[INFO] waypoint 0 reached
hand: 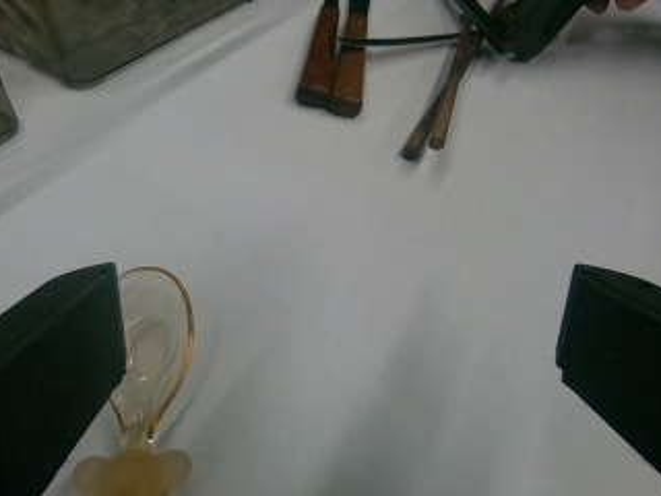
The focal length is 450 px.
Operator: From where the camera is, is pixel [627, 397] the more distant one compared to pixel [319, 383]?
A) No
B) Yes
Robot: A) No
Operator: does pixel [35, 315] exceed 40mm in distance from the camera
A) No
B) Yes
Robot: B) Yes
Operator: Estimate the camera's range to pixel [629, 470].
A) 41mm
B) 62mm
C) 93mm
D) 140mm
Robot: D) 140mm
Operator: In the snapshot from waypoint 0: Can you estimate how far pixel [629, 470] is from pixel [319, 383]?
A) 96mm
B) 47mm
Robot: A) 96mm
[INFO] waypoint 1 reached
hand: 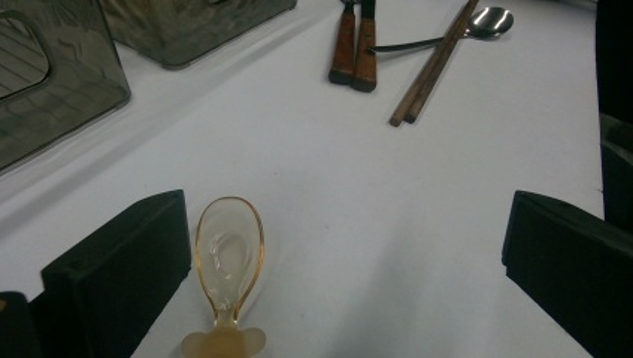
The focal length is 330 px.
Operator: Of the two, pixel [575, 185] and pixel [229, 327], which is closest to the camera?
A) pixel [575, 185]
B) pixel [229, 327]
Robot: B) pixel [229, 327]
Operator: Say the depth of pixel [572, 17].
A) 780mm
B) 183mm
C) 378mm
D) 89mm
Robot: C) 378mm
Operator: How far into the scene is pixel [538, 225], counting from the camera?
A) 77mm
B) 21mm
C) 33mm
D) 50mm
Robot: A) 77mm
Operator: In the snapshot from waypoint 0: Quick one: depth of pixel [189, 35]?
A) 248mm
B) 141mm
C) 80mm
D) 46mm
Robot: A) 248mm
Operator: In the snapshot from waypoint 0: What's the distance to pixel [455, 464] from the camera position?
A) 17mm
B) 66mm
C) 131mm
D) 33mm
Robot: C) 131mm
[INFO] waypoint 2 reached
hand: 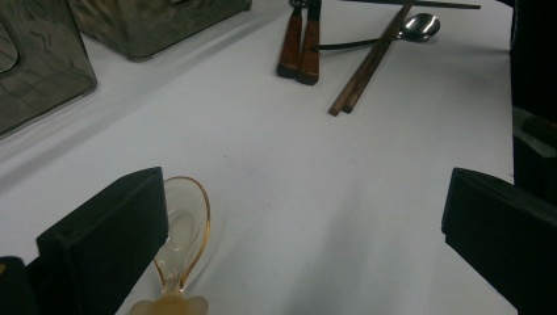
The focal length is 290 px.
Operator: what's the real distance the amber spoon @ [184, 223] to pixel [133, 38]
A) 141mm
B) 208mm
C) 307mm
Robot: A) 141mm
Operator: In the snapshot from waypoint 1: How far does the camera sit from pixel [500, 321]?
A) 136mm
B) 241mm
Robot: A) 136mm
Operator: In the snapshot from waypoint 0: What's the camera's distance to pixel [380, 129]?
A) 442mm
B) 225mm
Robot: B) 225mm
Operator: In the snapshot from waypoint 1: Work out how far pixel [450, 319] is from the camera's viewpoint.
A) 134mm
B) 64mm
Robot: A) 134mm
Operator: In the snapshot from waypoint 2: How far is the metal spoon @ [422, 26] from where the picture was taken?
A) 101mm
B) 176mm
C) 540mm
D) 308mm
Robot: D) 308mm
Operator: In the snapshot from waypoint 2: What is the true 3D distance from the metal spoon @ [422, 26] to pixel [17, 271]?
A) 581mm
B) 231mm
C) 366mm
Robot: C) 366mm
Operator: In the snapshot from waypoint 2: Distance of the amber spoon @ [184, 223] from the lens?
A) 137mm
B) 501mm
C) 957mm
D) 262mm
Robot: A) 137mm
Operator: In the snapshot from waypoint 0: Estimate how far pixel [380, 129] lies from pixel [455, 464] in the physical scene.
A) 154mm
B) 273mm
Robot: A) 154mm
